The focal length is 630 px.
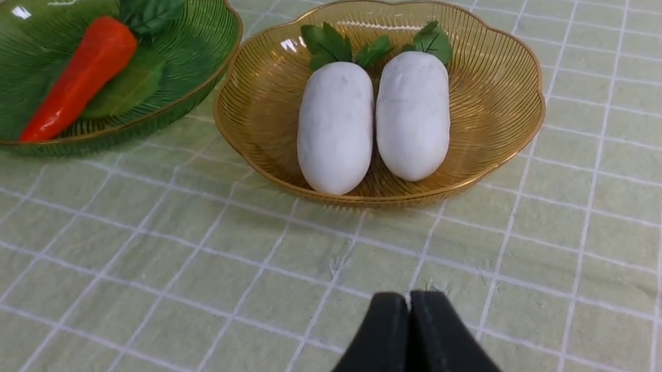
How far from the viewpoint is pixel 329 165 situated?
0.424m

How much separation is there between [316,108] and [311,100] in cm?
1.2

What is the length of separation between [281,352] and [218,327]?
4.3 centimetres

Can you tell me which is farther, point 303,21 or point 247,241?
point 303,21

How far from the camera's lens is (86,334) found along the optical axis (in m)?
0.394

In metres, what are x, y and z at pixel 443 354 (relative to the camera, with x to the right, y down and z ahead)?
(0.016, 0.024, 0.090)

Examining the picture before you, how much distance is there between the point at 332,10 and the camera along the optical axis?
563mm

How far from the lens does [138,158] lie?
1.641 ft

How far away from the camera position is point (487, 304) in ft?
1.250

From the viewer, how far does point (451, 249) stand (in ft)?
1.341

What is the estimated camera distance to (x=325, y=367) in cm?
36.3

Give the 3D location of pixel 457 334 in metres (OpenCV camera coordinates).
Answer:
(0.019, 0.023, 0.096)

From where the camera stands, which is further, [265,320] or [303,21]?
[303,21]

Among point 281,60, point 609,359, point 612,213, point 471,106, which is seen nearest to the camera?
point 609,359

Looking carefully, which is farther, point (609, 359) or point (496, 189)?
point (496, 189)

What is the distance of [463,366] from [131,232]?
15.52 inches

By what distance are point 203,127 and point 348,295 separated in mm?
206

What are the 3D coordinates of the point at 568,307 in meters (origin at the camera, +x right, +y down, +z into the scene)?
(0.144, 0.074, 0.374)

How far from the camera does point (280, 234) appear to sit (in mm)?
435

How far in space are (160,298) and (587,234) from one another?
0.279 metres

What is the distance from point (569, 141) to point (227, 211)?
264 mm

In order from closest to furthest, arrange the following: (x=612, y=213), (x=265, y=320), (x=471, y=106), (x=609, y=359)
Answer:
(x=609, y=359), (x=265, y=320), (x=612, y=213), (x=471, y=106)

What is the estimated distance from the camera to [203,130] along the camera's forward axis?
1.705 feet
